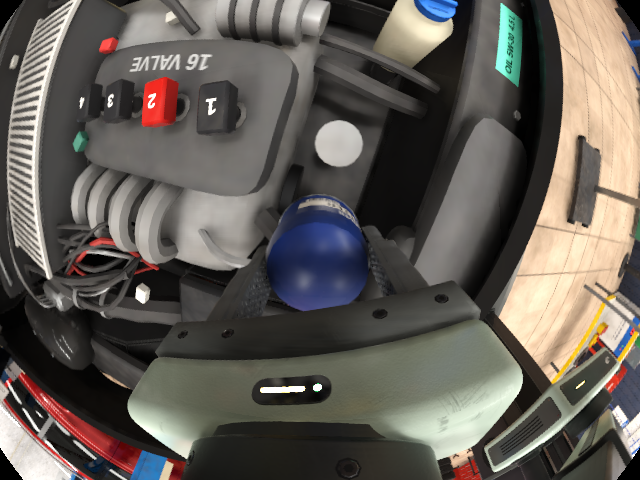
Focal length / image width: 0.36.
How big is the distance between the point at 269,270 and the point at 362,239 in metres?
0.07

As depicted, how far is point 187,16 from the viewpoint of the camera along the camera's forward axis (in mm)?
175

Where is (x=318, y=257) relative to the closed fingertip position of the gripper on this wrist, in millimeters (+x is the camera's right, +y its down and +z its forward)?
(1, 3, -46)

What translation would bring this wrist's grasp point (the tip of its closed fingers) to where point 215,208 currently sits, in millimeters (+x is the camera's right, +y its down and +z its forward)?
(-148, -53, 118)

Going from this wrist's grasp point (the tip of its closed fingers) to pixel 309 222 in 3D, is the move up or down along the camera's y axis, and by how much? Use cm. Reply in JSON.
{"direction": "up", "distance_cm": 1.8}

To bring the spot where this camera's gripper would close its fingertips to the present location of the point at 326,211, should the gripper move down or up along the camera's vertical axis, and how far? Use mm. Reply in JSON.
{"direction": "up", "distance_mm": 27}

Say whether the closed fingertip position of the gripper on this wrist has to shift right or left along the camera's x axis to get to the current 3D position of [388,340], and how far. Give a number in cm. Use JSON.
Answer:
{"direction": "right", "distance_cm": 2.0}

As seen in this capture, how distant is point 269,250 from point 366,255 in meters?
0.06

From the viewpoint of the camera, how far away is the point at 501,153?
0.20m

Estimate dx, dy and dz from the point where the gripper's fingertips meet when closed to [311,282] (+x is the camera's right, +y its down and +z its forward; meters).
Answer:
(-0.004, 0.020, -0.040)

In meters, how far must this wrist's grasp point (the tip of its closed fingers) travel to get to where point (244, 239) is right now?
0.19

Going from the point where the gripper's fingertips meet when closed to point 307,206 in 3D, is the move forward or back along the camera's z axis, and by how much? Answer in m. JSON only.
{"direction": "back", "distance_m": 0.019}

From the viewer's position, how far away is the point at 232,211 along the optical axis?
12.26 inches

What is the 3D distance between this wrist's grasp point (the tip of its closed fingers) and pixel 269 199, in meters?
0.22

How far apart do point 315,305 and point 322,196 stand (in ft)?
0.32

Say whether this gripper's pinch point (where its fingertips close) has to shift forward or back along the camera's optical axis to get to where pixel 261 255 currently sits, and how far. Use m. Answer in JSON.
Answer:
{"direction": "back", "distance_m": 0.021}

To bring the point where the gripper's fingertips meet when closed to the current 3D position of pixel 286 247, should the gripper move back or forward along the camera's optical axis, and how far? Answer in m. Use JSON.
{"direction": "back", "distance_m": 0.046}

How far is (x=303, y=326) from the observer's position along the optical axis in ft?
0.22

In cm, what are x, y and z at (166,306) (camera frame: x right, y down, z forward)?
(-32.0, 13.9, 39.2)

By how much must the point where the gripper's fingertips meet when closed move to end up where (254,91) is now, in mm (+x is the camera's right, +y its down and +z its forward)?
(-69, -168, 20)
